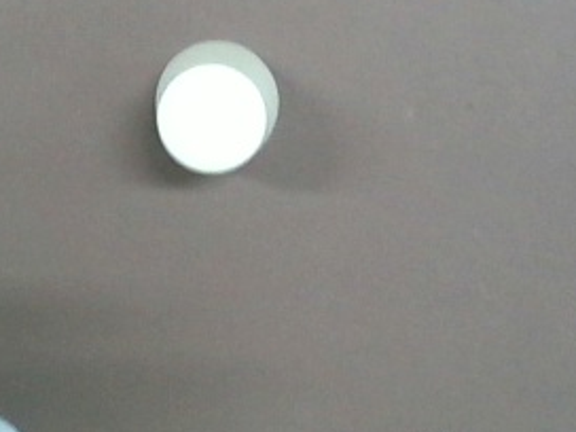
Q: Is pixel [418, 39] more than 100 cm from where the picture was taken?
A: no
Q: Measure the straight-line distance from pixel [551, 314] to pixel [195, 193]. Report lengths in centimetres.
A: 23.8
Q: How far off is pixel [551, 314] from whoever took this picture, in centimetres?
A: 54.1
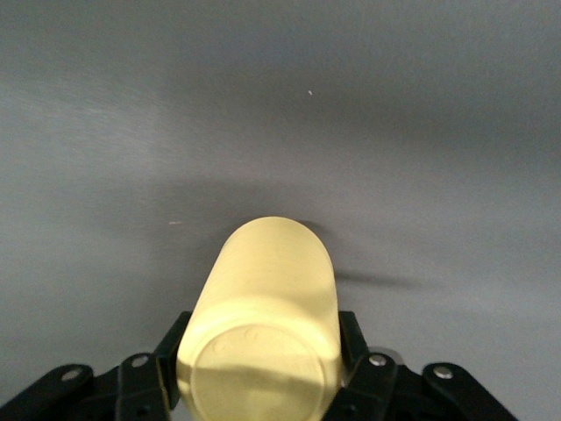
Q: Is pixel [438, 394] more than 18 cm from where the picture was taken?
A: no
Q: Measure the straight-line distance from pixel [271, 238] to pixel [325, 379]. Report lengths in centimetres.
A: 6.7
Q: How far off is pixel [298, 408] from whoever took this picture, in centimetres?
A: 11.1
